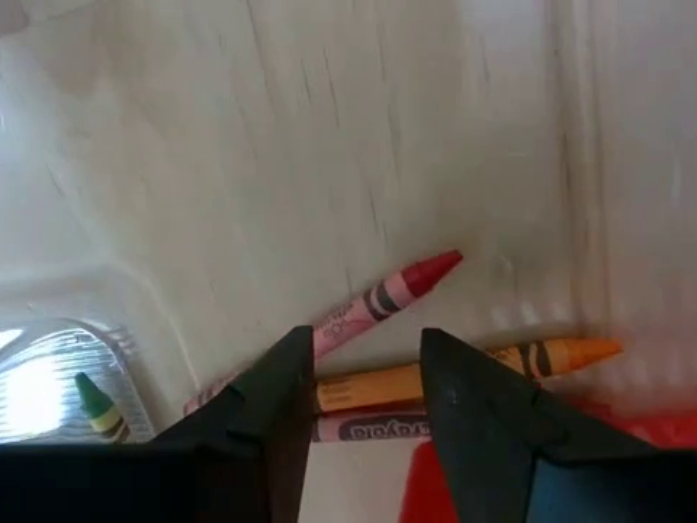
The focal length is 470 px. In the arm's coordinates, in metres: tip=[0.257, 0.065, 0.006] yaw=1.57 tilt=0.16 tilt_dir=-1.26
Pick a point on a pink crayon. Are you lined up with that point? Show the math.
Pink crayon: at (404, 288)
Where the gripper would land: (373, 323)
Offset right in the image ≈ 0.007 m
Offset up in the image ≈ 0.011 m
Image right, in the arm's axes = (cos(yaw), sin(yaw)) = (cos(1.57), sin(1.57)) = (0.001, 1.000)
Image up, in the arm's axes = (-sin(yaw), cos(yaw)) = (-1.000, 0.001)
Move = offset right × image right + offset up × image up = 0.007 × (0.001, 1.000) + 0.011 × (-1.000, 0.001) = (-0.011, 0.007) m
Target = tip + move = (0.257, 0.065) + (-0.011, 0.007) = (0.246, 0.072) m
Length of the move = √((-0.011)² + 0.007²) = 0.013 m
Lined up (within 0.02 m)? 0.013 < 0.02, so yes
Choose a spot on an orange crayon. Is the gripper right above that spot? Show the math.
Orange crayon: at (556, 356)
Where the gripper would land: (373, 323)
Offset right in the image ≈ 0.045 m
Offset up in the image ≈ -0.006 m
Image right, in the arm's axes = (cos(yaw), sin(yaw)) = (cos(1.57), sin(1.57)) = (0.001, 1.000)
Image up, in the arm's axes = (-sin(yaw), cos(yaw)) = (-1.000, 0.001)
Move = offset right × image right + offset up × image up = 0.045 × (0.001, 1.000) + (-0.006) × (-1.000, 0.001) = (0.006, 0.045) m
Target = tip + move = (0.257, 0.065) + (0.006, 0.045) = (0.263, 0.110) m
Length of the move = √(0.006² + 0.045²) = 0.045 m
Lined up (within 0.02 m)? 0.045 ≥ 0.02, so no
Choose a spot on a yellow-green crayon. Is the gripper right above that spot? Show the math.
Yellow-green crayon: at (108, 422)
Where the gripper would land: (373, 323)
Offset right in the image ≈ -0.079 m
Offset up in the image ≈ -0.038 m
Image right, in the arm's axes = (cos(yaw), sin(yaw)) = (cos(1.57), sin(1.57)) = (0.001, 1.000)
Image up, in the arm's axes = (-sin(yaw), cos(yaw)) = (-1.000, 0.001)
Move = offset right × image right + offset up × image up = -0.079 × (0.001, 1.000) + (-0.038) × (-1.000, 0.001) = (0.038, -0.079) m
Target = tip + move = (0.257, 0.065) + (0.038, -0.079) = (0.295, -0.014) m
Length of the move = √(0.038² + (-0.079)²) = 0.088 m
Lined up (within 0.02 m)? 0.088 ≥ 0.02, so no
